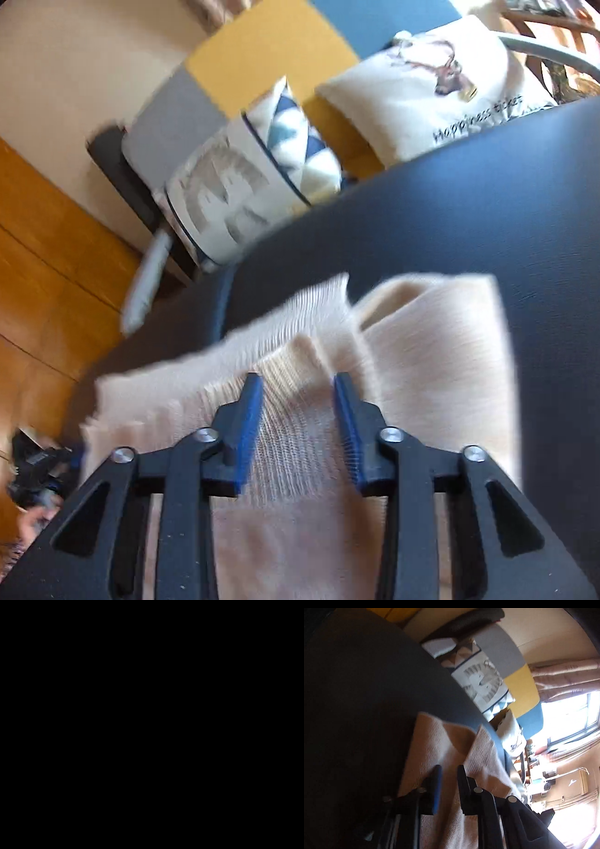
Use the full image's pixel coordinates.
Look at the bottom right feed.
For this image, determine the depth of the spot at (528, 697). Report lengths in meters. ~0.726 m
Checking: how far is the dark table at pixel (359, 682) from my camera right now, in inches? ~3.8 in
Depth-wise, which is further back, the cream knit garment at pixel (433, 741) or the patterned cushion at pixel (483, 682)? the patterned cushion
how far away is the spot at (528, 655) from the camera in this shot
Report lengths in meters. ~0.634 m
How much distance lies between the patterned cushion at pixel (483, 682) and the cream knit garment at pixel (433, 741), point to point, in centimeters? ~61.0 cm
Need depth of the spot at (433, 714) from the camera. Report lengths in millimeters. ~175 mm
